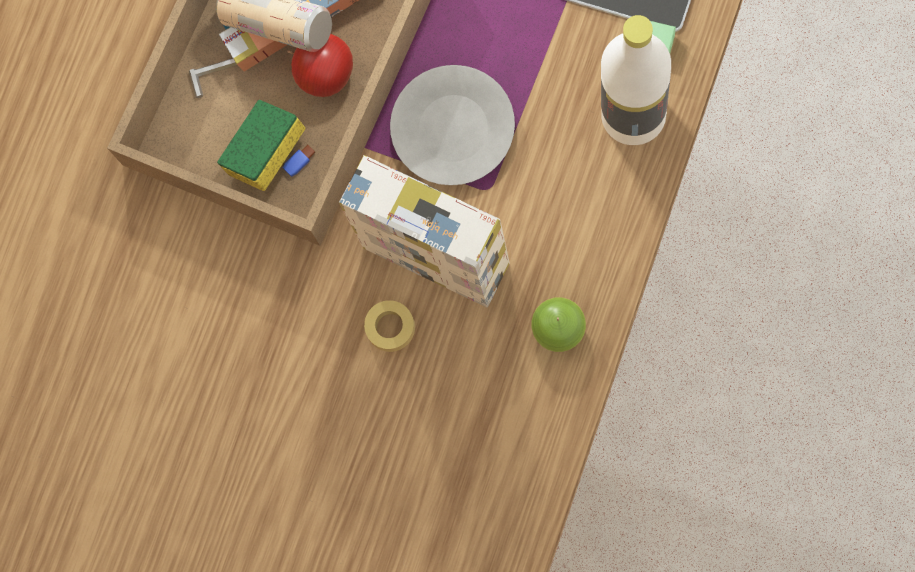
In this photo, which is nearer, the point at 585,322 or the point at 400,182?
the point at 400,182

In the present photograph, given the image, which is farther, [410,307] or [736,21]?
[736,21]

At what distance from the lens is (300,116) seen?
233.7 centimetres

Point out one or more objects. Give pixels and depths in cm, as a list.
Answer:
- box (426,231): 207.6 cm
- plate (452,124): 232.1 cm

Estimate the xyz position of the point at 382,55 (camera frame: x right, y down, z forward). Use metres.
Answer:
(-0.086, -0.266, 2.270)

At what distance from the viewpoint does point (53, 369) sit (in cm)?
230.0

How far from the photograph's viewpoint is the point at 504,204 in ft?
7.55

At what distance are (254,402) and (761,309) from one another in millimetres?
1018

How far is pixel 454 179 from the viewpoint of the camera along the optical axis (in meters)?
2.29

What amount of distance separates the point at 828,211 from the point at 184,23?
1.16 meters

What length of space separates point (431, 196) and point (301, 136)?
1.004 feet

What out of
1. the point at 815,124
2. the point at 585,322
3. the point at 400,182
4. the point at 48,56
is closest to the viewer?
the point at 400,182

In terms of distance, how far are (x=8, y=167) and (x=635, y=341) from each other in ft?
3.50

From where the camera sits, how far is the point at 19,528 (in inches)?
89.15

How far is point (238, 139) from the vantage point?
7.544 feet

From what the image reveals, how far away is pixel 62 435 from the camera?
7.490 ft

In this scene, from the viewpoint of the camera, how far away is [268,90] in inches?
92.41

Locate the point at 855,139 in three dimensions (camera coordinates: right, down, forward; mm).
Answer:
(617, -227, 3051)
